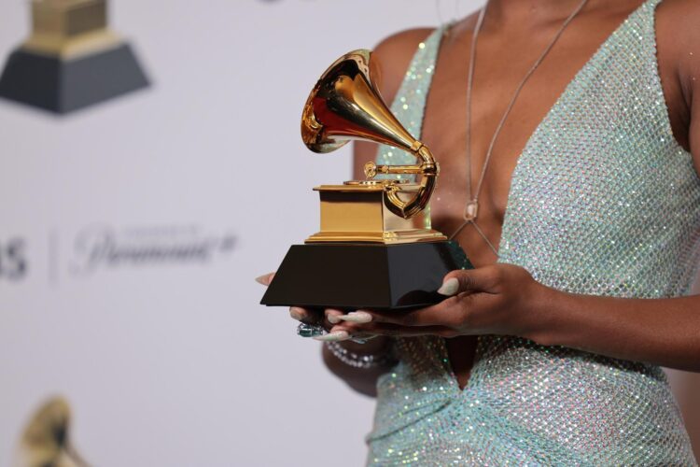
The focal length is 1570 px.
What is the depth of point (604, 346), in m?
1.432
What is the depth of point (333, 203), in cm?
141.7
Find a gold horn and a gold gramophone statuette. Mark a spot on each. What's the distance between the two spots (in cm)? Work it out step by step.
Gold horn: at (365, 120), depth ≈ 143.3 cm
Gold gramophone statuette: at (366, 211), depth ≈ 139.7 cm
Offset across the image ≈ 8.3 cm
Depth offset = 143.3 − 139.7 = 3.6 cm
Total distance = √(offset across the image² + depth offset²) = √(8.3² + 3.6²) = 9.0 cm
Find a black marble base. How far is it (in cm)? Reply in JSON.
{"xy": [363, 275], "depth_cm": 136.5}
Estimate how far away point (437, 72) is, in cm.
168.7
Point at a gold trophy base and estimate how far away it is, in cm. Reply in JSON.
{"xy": [370, 215], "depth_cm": 139.7}
